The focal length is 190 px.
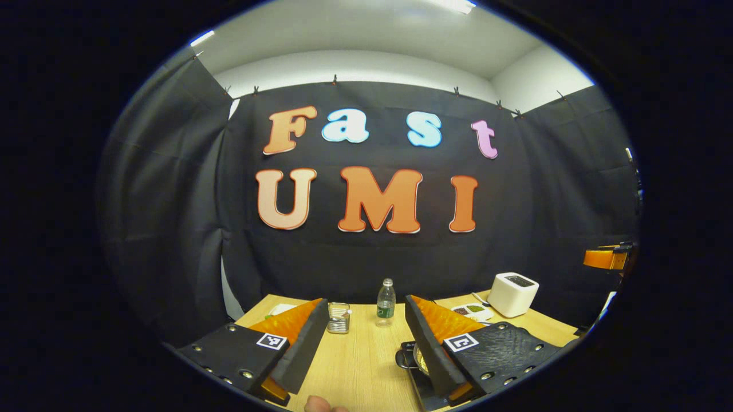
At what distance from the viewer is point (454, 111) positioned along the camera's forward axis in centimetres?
81.5

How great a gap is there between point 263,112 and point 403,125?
779 mm

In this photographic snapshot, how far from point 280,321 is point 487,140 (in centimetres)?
116.4

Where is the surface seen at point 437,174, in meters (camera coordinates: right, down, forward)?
(0.336, -0.189, 0.807)

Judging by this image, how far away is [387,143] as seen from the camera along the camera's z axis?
82.5cm

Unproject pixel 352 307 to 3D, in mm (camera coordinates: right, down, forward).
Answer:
(-59, 481, 684)

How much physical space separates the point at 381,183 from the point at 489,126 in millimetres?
796

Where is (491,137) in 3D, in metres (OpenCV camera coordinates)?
(0.733, -0.477, 0.808)

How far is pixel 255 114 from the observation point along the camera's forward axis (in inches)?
30.15

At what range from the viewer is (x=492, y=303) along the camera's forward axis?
0.54 metres

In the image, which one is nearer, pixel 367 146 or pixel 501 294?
pixel 501 294

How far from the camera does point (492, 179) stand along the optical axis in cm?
81.0

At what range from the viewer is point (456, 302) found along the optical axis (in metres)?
0.67

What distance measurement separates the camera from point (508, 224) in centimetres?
81.6

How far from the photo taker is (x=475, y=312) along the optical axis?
521mm

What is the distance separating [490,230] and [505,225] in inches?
4.90

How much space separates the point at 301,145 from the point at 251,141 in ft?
1.00

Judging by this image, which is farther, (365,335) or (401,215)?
(401,215)

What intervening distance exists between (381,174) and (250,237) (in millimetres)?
751

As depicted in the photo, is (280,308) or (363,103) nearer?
(280,308)

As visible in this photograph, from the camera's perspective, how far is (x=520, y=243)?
0.81 metres
